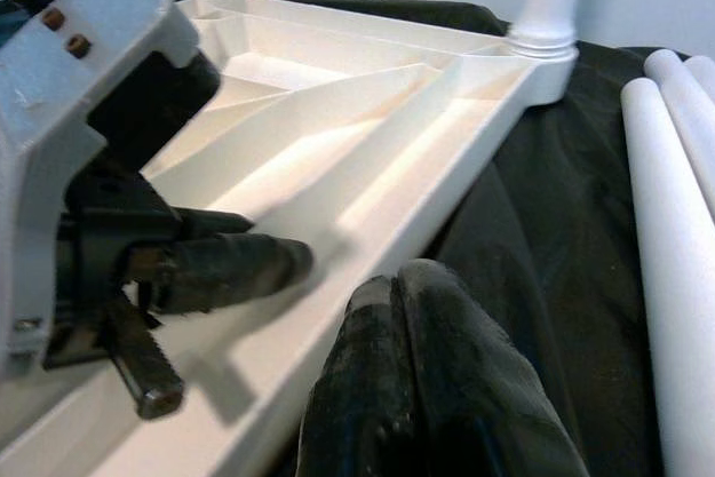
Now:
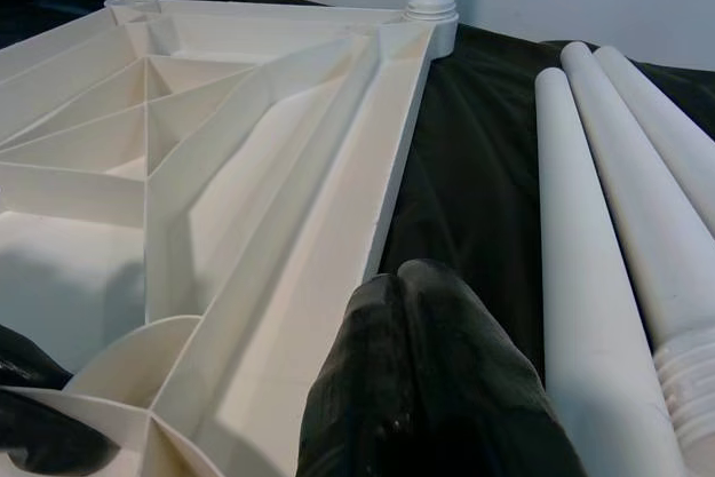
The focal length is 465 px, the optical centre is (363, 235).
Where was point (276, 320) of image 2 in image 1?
hidden
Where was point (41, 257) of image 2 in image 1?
hidden
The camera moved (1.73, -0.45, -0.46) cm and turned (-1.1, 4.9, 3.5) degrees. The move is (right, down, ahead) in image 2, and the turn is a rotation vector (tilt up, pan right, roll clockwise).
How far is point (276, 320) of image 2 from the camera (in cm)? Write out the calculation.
Same point in image 1: hidden, so can't triangulate
Estimated depth: about 17.3 cm
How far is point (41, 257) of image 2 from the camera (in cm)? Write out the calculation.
Same point in image 1: hidden, so can't triangulate
Estimated depth: about 21.7 cm
